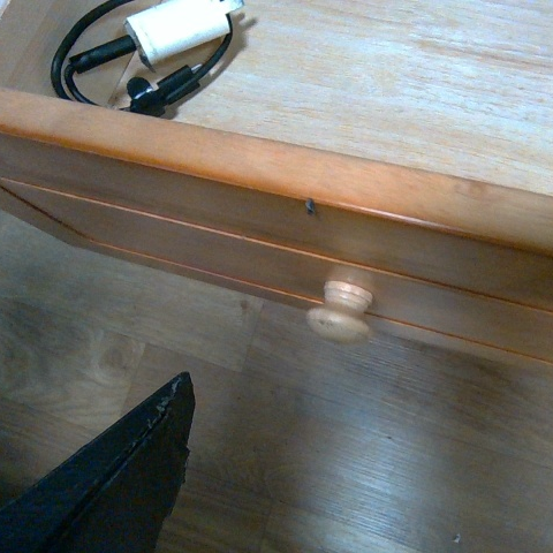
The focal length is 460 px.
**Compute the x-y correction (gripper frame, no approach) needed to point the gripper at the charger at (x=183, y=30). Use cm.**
left by 8.4 / up by 6.5

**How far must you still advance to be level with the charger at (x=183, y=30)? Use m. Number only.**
0.186

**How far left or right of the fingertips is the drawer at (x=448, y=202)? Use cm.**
right by 1.7

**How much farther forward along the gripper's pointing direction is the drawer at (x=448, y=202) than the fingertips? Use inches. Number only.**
0.7

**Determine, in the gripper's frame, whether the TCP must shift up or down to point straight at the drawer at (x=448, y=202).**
up

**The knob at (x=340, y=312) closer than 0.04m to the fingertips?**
No.

